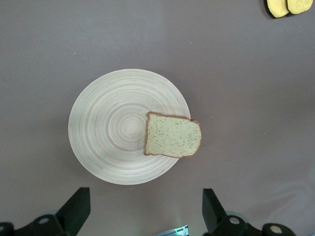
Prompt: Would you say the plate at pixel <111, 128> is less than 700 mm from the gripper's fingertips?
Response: yes

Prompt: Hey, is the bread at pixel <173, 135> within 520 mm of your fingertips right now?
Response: yes

